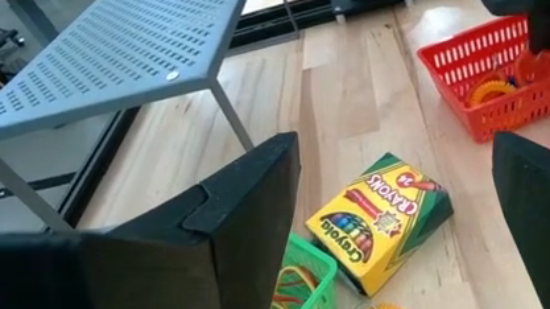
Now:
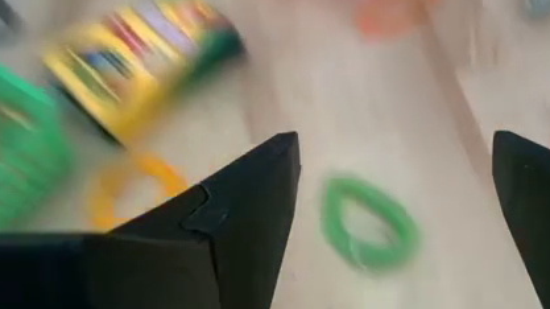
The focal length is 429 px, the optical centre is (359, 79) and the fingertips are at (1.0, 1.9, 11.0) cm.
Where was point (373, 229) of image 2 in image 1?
out of view
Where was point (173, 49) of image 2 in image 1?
[398, 210]
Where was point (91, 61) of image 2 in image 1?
[339, 223]
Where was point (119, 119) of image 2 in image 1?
[367, 272]
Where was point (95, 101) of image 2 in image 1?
[345, 255]
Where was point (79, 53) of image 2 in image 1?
[330, 218]
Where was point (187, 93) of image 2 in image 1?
[411, 247]
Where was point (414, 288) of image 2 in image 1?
out of view
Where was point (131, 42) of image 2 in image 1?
[365, 207]
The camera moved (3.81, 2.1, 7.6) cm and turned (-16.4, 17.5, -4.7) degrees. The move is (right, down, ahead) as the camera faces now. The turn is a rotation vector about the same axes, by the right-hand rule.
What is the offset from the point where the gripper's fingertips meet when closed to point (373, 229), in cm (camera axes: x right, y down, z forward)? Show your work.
Same point in image 1: out of view, so can't triangulate
Depth by eye ~ 23.0 cm
Right of the camera = (x - centre x) * depth / focal length = (373 - 359) * 23.0 / 429 = 0.8 cm
Down from the camera = (y - centre y) * depth / focal length = (229 - 79) * 23.0 / 429 = 8.0 cm
Offset = (right, down, depth) - fingertips = (0.8, 8.0, 23.0) - (1.0, 1.9, 11.0) = (-0.2, 6.1, 12.0) cm
Would closing now pinch that exact spot? no
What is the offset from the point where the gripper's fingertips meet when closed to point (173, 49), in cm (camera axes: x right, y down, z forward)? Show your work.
Same point in image 1: (398, 210)
Lens distortion: small
With the camera's turn undone = (398, 210) rotated by (16.4, -17.5, 4.7) degrees = (260, 81)
Parallax in x = 260 - 173 = 87 px
Pixels from centre = 260 - 359 = -99 px
Depth = (focal length * move right - pixels from centre * move ahead) / parallax = (429 * 3.81 - (-99) * 7.6) / 87 = (1634.49 - (-752.4)) / 87 = 2386.89 / 87 = 27.4 cm
Right of the camera = (x - centre x) * depth / focal length = (173 - 359) * 27.4 / 429 = -11.9 cm
Down from the camera = (y - centre y) * depth / focal length = (49 - 79) * 27.4 / 429 = -1.9 cm
Offset = (right, down, depth) - fingertips = (-11.9, -1.9, 27.4) - (1.0, 1.9, 11.0) = (-12.9, -3.8, 16.4) cm
Would closing now pinch that exact spot? no
